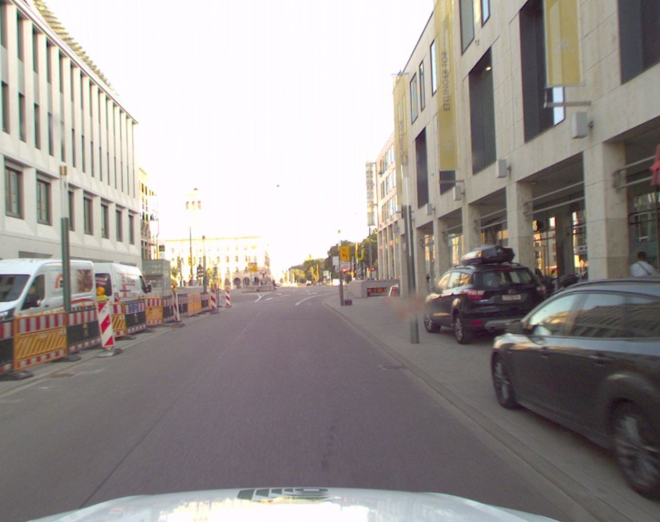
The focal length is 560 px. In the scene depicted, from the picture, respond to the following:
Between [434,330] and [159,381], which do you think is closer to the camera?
[159,381]

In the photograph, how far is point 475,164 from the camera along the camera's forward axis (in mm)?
22409

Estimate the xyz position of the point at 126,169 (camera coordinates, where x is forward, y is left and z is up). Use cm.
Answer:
(3491, 1336, 582)

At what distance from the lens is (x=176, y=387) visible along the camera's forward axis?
812 cm

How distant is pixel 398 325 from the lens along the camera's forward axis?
1848 cm

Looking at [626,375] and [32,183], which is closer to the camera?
[626,375]

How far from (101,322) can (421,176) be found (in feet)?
76.7

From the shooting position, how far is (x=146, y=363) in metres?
10.8

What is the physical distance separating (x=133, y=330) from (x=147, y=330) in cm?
148

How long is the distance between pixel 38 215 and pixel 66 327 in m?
13.7

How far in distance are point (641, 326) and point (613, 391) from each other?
511 mm

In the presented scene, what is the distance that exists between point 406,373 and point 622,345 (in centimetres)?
536

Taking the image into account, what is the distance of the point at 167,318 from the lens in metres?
20.4

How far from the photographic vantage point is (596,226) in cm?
1362

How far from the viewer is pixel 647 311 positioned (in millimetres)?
4128

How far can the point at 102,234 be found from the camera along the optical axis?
3067cm

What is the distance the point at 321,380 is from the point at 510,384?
3290 mm

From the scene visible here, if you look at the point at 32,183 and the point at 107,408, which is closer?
the point at 107,408

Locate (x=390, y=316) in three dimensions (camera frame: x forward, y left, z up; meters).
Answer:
(22.51, -2.29, -2.22)

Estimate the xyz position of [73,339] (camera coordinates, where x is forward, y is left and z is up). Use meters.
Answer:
(11.68, 5.70, -1.71)

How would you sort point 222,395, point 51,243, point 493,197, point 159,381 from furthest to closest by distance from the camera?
point 51,243 > point 493,197 > point 159,381 > point 222,395

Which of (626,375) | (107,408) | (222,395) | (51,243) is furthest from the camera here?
(51,243)

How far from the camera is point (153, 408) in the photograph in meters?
6.70
